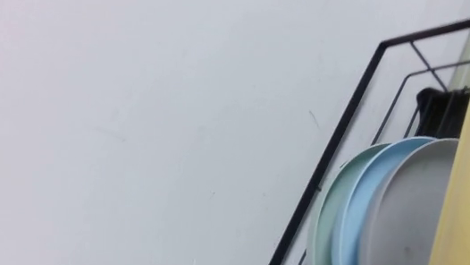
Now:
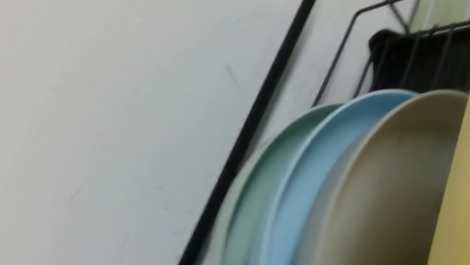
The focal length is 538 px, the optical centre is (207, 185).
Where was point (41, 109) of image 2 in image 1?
[196, 146]
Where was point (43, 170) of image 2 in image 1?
[196, 184]
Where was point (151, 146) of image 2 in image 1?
[259, 170]
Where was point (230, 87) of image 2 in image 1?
[312, 130]
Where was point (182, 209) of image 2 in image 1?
[278, 213]
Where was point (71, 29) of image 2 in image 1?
[215, 96]
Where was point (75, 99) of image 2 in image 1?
[215, 140]
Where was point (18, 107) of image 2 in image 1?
[184, 145]
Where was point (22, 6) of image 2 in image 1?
[189, 84]
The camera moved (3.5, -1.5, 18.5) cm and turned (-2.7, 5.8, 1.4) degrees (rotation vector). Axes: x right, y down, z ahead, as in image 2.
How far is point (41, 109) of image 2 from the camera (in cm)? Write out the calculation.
In image 1: (196, 146)
Lens distortion: small
Without the rotation = (196, 146) rotated by (2.7, -5.8, -1.4) degrees = (140, 121)
Parallax in x = 140 - 41 = 99 px
Pixels from centre = 140 - 207 = -67 px
Depth = (focal length * move right - pixels from centre * move ahead) / parallax = (538 * 3.5 - (-67) * 18.5) / 99 = (1883 - (-1239.5)) / 99 = 3122.5 / 99 = 31.5 cm
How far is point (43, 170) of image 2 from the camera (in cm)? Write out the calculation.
In image 1: (196, 184)
Lens distortion: small
Without the rotation = (196, 184) rotated by (2.7, -5.8, -1.4) degrees = (141, 159)
Parallax in x = 141 - 43 = 98 px
Pixels from centre = 141 - 207 = -66 px
Depth = (focal length * move right - pixels from centre * move ahead) / parallax = (538 * 3.5 - (-66) * 18.5) / 98 = (1883 - (-1221)) / 98 = 3104 / 98 = 31.7 cm
